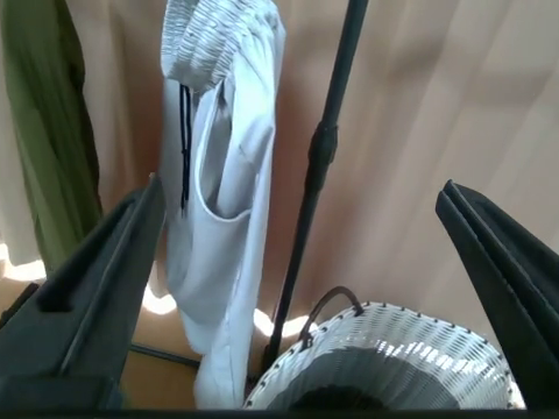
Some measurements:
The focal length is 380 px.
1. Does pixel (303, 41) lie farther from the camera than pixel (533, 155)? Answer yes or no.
No
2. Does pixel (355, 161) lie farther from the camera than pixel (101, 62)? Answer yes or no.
Yes
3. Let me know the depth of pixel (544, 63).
658mm
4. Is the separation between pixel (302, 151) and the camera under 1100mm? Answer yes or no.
Yes
